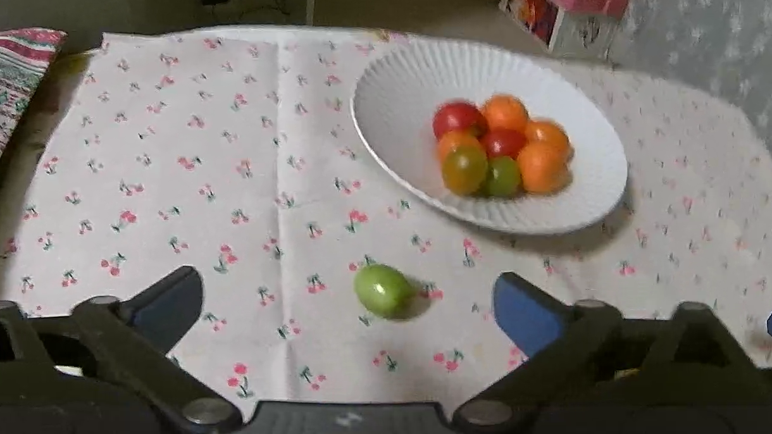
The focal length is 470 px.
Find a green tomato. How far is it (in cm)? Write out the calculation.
Pixel: (383, 288)
Endpoints: (358, 271), (408, 309)
Span in pixels = √((408 − 358)² + (309 − 271)²) = 63 px
Actual span ≈ 3.4 cm
Distance from the camera = focal length × actual span ÷ span in pixels = 470 × 3.4 ÷ 63 = 25.4 cm
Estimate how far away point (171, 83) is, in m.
0.393
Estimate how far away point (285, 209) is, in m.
0.303
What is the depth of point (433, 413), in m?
0.060
